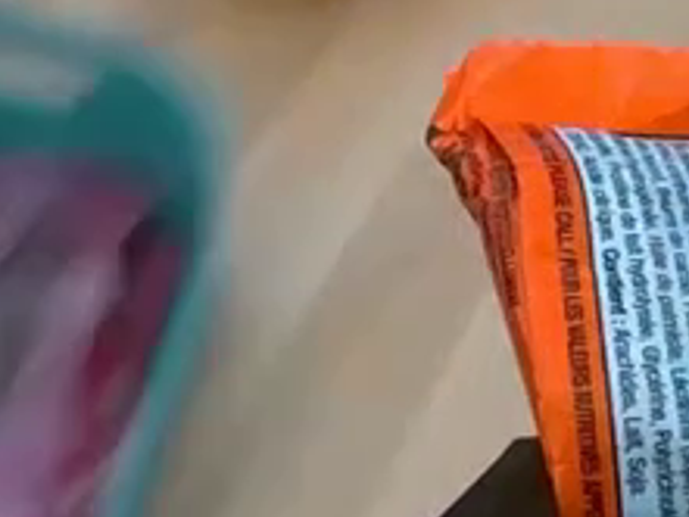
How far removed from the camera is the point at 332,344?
12.86 inches

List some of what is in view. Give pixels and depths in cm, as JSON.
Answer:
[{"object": "flat orange packet", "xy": [637, 375], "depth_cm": 8.8}]

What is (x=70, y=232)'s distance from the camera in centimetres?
31.6

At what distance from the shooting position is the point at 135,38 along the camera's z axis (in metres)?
0.39

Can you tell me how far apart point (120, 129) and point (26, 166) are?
0.117ft

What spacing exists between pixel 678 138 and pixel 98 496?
0.743ft

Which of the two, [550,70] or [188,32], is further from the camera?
[188,32]

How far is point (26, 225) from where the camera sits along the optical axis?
1.029 feet

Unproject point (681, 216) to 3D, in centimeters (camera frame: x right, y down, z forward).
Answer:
(3.2, -0.4, 9.3)

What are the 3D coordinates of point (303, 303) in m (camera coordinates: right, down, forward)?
(-0.011, 0.015, 0.333)

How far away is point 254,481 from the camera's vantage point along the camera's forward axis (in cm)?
30.8

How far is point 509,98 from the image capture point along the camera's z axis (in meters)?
0.10

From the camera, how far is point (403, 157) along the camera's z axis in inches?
14.08

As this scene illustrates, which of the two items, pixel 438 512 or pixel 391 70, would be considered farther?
pixel 391 70

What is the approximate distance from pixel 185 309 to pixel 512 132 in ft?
0.62

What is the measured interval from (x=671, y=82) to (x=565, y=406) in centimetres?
3.6

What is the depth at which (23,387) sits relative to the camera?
11.60 inches

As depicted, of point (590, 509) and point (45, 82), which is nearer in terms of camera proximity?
point (590, 509)
